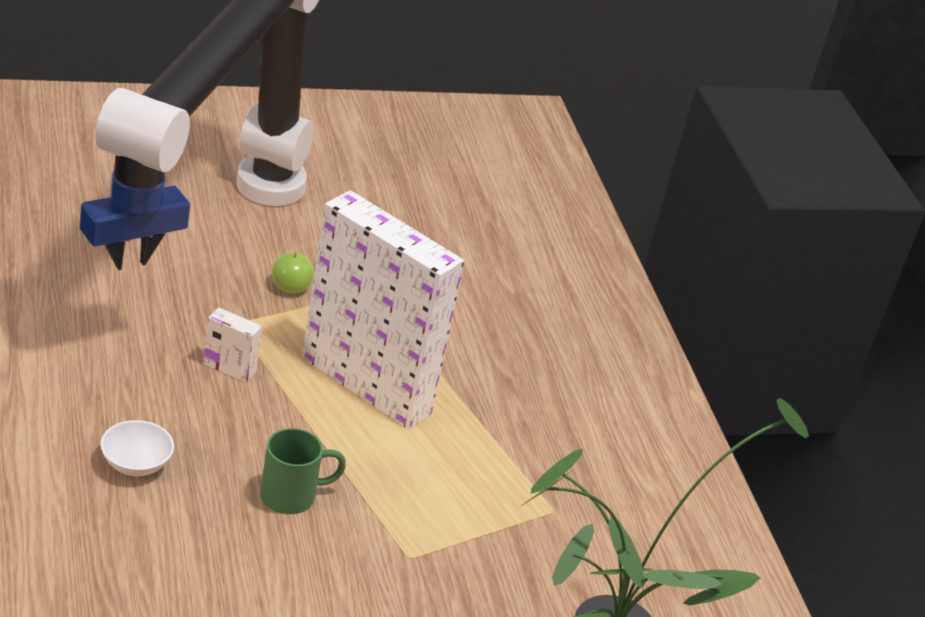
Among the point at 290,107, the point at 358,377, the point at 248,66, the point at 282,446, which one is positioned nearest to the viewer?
the point at 282,446

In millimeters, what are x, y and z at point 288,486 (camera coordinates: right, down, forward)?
(-226, 231, 2355)

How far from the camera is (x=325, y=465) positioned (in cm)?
247.2

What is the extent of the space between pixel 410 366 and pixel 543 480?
1.402 feet

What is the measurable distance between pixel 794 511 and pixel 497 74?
1757 millimetres

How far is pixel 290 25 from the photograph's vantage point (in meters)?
2.719

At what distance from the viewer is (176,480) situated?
2.400m

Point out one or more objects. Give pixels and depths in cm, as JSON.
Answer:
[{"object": "bowl", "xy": [136, 447], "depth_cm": 243.0}, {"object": "box", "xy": [381, 308], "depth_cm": 249.0}]

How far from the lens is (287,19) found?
2709mm

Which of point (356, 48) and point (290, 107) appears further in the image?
point (356, 48)

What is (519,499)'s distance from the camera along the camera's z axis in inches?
97.74

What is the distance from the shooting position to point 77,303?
8.707 ft

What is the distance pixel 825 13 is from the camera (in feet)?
18.807

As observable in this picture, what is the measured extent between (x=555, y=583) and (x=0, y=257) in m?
1.063

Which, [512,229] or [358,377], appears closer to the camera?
[358,377]

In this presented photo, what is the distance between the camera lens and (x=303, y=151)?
114.83 inches

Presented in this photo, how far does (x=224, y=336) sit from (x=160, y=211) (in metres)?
0.216

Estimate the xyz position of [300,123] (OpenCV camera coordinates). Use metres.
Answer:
(-0.256, -0.293, 2.877)
